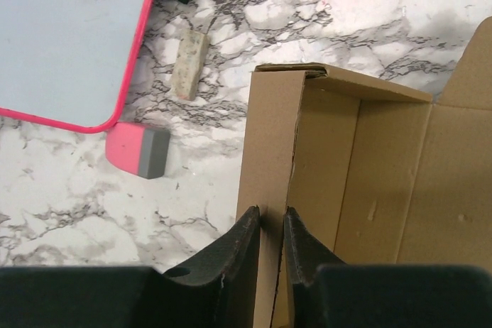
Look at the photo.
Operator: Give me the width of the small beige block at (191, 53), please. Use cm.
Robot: 2.2
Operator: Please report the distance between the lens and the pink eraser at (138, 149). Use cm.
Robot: 25.7
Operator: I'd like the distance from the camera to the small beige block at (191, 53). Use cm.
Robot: 24.3
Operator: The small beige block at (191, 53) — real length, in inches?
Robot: 2.1
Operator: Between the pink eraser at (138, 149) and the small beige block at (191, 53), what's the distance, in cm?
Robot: 9.1
